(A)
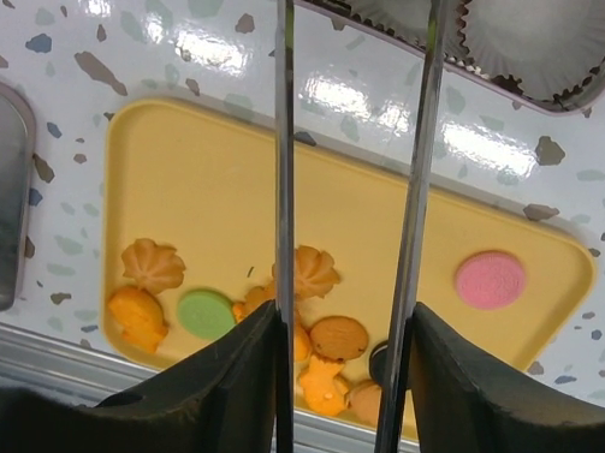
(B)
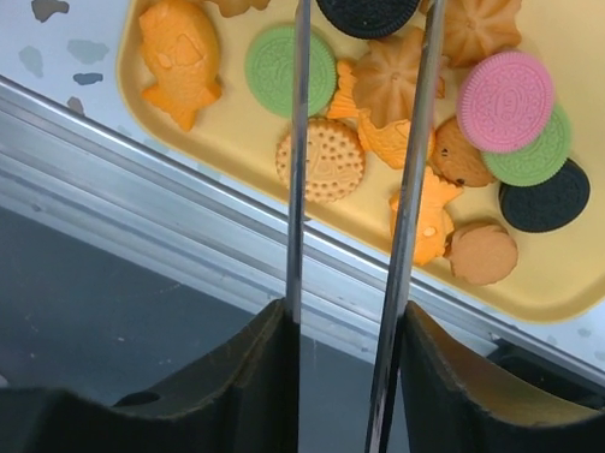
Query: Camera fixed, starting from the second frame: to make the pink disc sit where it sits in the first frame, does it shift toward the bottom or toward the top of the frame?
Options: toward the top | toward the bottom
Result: toward the bottom
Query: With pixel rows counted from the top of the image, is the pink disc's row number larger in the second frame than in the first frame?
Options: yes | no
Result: no
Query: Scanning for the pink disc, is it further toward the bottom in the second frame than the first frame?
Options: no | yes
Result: no
